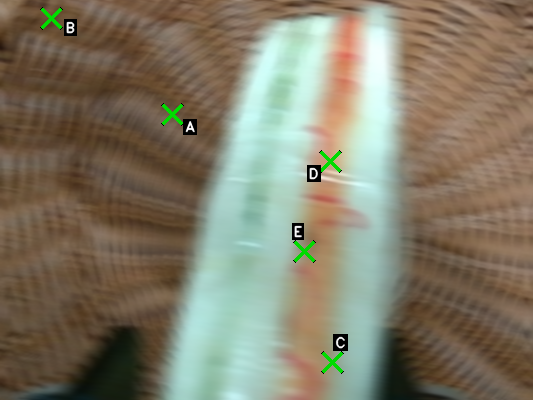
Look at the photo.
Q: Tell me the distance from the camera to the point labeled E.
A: 13.2 centimetres
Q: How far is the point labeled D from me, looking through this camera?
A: 14.6 centimetres
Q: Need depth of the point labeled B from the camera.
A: 20.0 centimetres
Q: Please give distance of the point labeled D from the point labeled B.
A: 12.2 centimetres
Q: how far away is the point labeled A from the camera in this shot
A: 22.9 centimetres
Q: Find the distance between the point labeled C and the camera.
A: 12.2 centimetres
